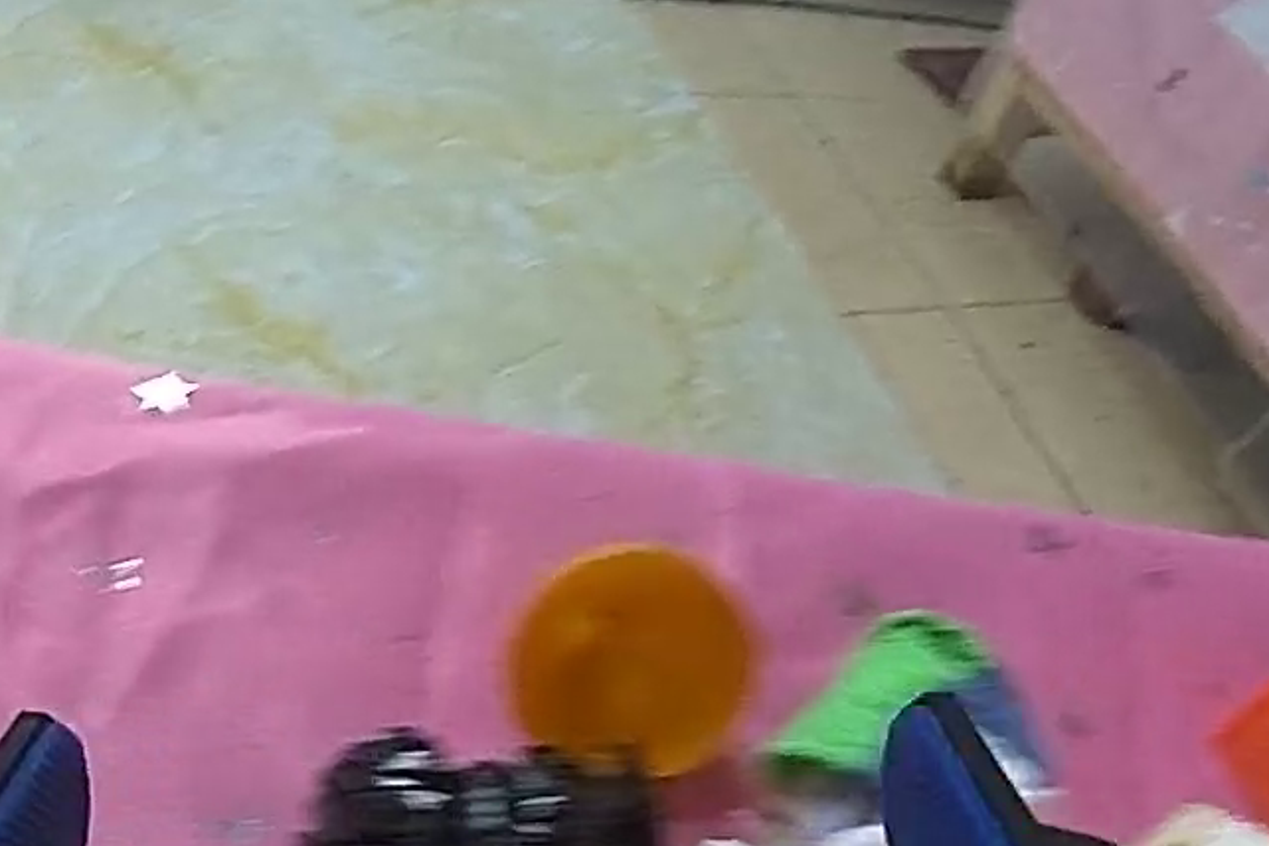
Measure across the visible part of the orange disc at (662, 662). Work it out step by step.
Real span: about 4.0 cm
Opposite edges: (518, 629), (749, 683)
Apparent span = sqrt((749 - 518)^2 + (683 - 629)^2) = 237 px
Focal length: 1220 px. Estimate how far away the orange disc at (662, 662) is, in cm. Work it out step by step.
Depth = focal length * real span / apparent span = 1220 * 4.0 / 237 = 20.6 cm
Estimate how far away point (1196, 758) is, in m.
0.230
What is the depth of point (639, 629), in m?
0.193
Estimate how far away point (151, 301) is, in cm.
130.9
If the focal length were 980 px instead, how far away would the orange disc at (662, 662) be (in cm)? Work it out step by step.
Depth = focal length * real span / apparent span = 980 * 4.0 / 237 = 16.5 cm
